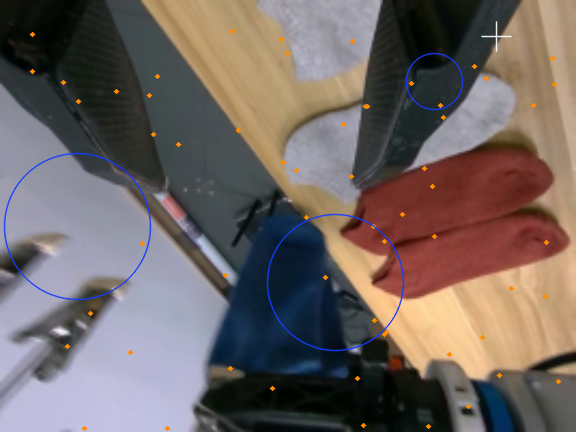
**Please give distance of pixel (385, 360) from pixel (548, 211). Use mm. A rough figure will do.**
272 millimetres

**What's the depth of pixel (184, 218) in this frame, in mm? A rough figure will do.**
1237 millimetres

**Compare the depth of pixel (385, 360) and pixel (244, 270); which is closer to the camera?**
pixel (385, 360)

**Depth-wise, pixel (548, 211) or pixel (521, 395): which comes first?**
pixel (521, 395)

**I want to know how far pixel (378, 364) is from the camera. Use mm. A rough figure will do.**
178 millimetres

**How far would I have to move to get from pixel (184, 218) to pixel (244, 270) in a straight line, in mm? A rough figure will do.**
974 millimetres

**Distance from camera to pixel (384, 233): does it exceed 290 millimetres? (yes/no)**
yes

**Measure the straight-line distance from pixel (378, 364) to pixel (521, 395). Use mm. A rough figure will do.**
69 millimetres

